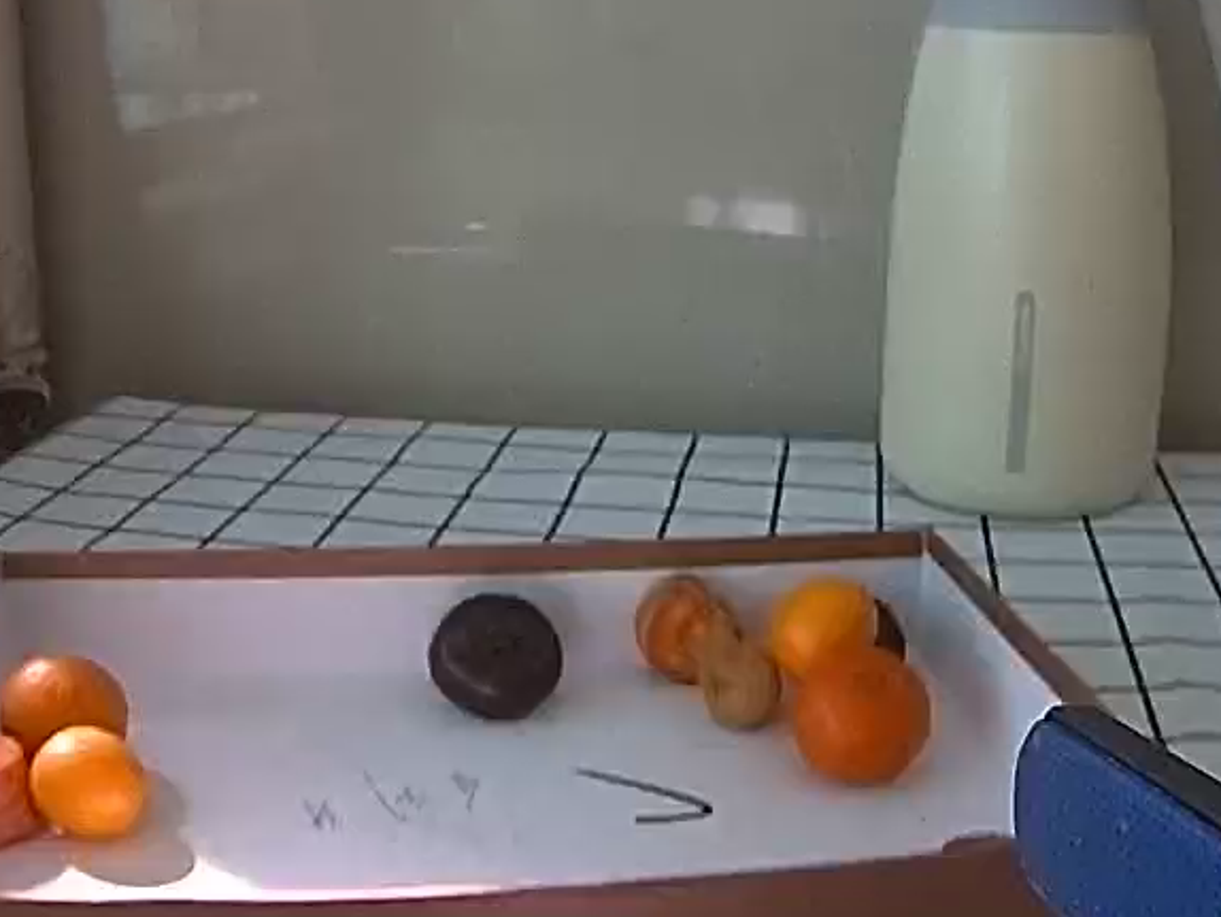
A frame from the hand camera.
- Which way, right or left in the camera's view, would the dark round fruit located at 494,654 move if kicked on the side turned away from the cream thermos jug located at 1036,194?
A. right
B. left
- A
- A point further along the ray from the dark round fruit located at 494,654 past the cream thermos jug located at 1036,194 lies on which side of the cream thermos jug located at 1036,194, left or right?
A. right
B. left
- A
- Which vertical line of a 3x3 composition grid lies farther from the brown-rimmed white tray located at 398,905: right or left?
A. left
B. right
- B
